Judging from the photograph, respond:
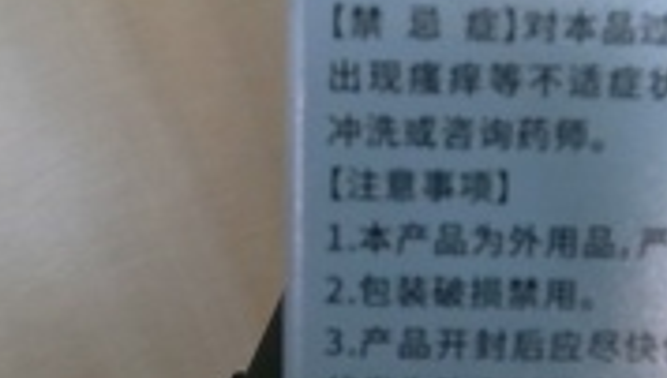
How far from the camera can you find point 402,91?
0.061 meters

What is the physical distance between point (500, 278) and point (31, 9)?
0.399 ft

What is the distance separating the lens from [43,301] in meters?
0.154

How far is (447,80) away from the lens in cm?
6.1

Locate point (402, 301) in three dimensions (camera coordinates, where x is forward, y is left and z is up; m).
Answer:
(0.061, -0.005, -0.009)

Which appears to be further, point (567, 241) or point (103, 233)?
point (103, 233)

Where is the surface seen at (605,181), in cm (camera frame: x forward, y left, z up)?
(5.9, -2.0, 0.1)

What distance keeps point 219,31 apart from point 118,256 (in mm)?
44

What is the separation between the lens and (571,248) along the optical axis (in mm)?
59

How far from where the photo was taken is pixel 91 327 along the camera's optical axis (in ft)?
0.502

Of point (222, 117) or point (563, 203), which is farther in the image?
point (222, 117)

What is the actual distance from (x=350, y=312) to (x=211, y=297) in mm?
92

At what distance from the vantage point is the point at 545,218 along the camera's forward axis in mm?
59

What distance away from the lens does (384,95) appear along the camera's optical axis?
2.42 inches

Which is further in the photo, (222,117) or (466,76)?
(222,117)

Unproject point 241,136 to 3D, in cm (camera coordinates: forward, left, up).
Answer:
(15.0, 1.6, 0.9)

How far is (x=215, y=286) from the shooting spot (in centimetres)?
15.0

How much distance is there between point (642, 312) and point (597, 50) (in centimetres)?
2.0

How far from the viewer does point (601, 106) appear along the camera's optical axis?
5.9cm

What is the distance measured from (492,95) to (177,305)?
10.3 centimetres
